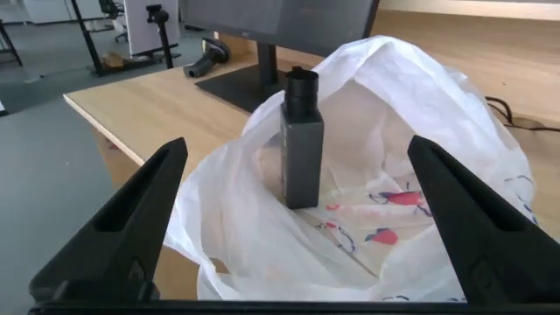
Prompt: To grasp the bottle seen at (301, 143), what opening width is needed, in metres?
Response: 0.036 metres, roughly.

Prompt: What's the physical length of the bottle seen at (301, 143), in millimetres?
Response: Looks like 141 millimetres.

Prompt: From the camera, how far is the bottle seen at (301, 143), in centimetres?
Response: 26.6 centimetres or so.

